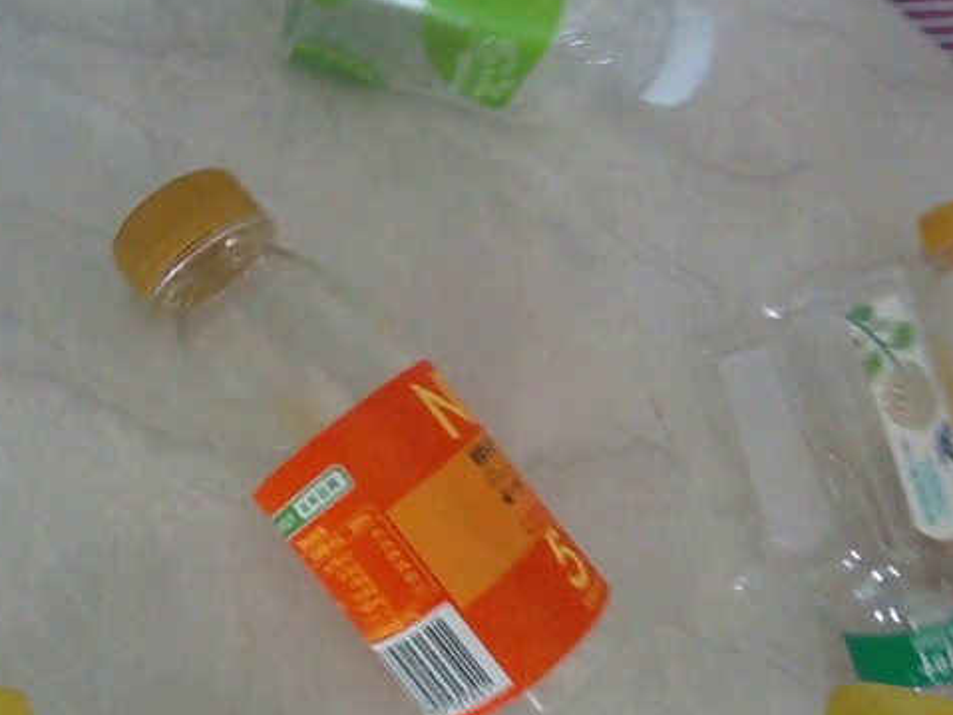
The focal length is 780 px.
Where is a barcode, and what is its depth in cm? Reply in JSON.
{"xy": [446, 670], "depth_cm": 18.0}
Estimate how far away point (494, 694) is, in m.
0.177
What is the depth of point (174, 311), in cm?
20.2
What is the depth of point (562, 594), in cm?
18.2
